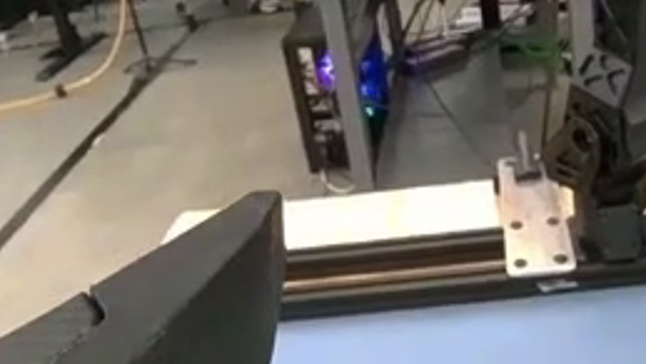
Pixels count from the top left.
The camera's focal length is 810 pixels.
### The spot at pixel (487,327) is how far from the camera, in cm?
56.5 cm.

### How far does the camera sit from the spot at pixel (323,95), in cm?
238.0 cm.

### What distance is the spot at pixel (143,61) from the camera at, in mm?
3836 mm.

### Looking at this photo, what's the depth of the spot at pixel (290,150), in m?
2.669 m.

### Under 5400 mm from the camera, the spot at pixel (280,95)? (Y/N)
Y.

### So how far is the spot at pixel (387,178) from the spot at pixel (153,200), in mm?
812 mm.

